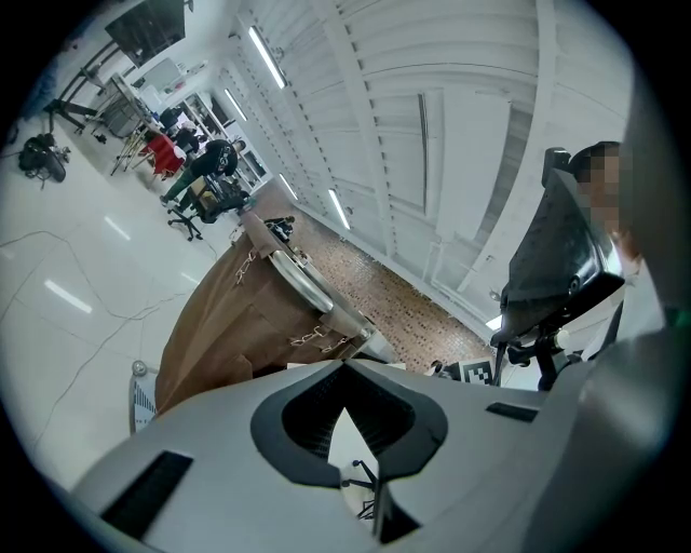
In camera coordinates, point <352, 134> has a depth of 6.4 feet.
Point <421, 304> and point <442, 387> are 11.6 feet apart.
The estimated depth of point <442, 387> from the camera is 0.2 feet.
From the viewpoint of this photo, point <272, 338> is 0.8 feet away.
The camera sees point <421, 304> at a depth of 10.5 feet.
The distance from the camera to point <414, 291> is 11.0 feet.
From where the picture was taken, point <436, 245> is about 7.7 feet away.
